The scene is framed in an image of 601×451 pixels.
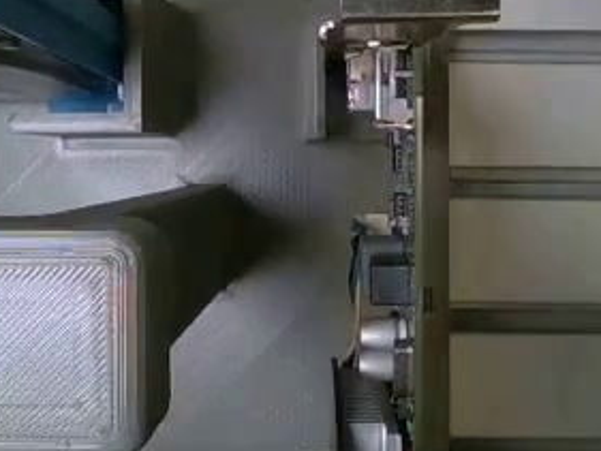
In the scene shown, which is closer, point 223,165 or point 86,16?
point 86,16

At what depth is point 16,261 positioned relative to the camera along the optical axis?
0.101 metres

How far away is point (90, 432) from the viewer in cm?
10.2

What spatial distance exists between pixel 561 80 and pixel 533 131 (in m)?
0.017

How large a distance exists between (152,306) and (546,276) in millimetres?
165

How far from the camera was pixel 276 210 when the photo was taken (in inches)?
9.43

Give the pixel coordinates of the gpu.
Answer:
(422, 246)

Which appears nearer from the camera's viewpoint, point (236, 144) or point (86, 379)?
point (86, 379)

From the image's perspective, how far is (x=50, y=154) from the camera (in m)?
0.241

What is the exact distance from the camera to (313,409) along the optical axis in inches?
9.57

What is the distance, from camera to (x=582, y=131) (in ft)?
0.787

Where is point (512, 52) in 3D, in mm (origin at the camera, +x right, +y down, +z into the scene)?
(61, -50, 239)

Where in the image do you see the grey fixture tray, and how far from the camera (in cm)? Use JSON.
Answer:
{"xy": [247, 140], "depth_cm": 23.9}

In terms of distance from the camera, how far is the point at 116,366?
0.101m

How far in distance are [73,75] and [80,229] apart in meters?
0.095

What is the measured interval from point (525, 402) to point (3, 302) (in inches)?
7.17

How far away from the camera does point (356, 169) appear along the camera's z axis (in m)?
0.238

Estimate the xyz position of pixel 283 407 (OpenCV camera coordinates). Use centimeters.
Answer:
(-0.5, 5.1, 24.3)
